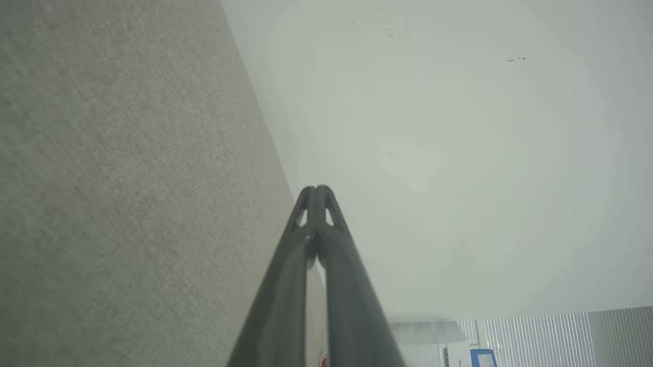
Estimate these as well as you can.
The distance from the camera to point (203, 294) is 20.9 cm.
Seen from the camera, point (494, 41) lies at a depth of 49.0 cm.
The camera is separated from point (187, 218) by 20.2 cm.
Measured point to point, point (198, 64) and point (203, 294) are 21.5 cm apart.
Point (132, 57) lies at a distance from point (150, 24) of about 4.1 cm.
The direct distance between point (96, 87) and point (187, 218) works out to 10.8 cm.
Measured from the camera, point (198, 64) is 24.7 cm away.
